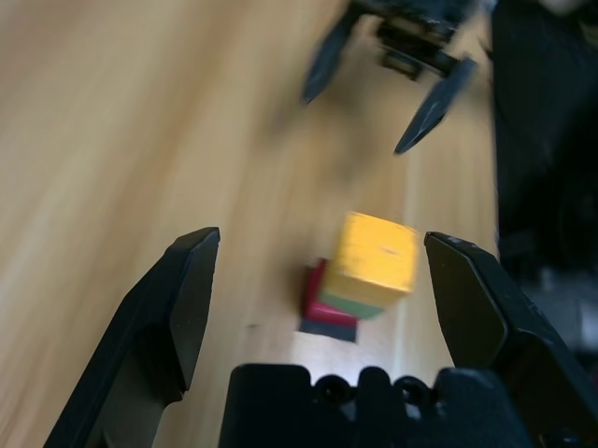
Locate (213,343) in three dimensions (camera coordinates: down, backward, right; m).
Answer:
(0.088, -0.282, -0.065)

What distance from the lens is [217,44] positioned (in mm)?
415

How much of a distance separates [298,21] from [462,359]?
1.491ft

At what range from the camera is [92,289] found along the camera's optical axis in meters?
0.287

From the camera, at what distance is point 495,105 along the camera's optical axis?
44.7 cm

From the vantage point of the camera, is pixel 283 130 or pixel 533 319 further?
pixel 283 130

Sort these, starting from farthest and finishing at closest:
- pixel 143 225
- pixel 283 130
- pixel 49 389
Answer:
pixel 283 130 > pixel 143 225 > pixel 49 389

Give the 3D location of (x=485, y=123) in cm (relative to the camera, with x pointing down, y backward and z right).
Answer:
(-11.6, -41.1, 20.9)

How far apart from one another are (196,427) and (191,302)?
0.208 m

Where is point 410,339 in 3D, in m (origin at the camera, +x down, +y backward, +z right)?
(0.091, -0.300, 0.091)

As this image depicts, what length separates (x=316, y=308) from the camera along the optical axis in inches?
10.91

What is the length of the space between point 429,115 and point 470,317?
8.75 inches

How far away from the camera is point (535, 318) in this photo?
7.9cm

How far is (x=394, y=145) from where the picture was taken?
0.381 meters

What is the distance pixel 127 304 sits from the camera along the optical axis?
0.082m

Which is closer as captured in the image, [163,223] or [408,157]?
[163,223]

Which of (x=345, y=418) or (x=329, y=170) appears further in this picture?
(x=329, y=170)

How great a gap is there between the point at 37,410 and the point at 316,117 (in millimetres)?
337

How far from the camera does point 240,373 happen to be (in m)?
0.066

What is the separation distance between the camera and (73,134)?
34.4cm

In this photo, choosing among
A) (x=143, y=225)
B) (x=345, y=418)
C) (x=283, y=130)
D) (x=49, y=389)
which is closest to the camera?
(x=345, y=418)

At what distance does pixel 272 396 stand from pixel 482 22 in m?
0.587

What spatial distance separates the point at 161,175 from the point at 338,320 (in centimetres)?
20.2
